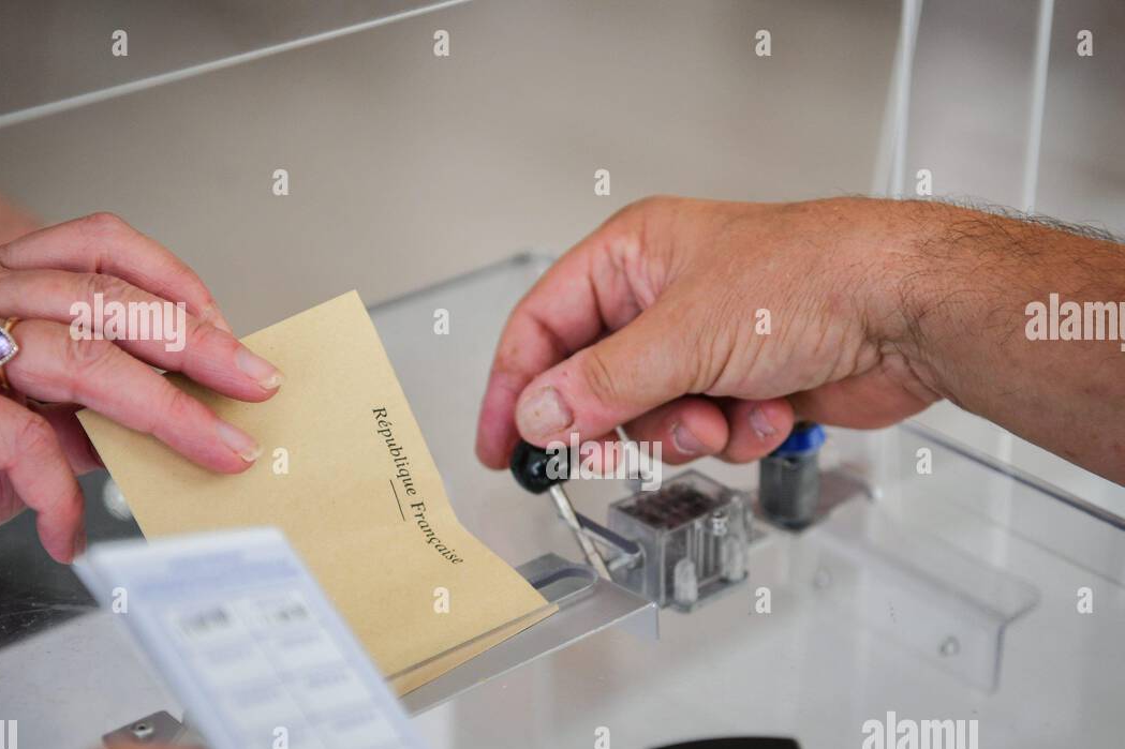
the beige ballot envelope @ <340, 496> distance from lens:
60 centimetres
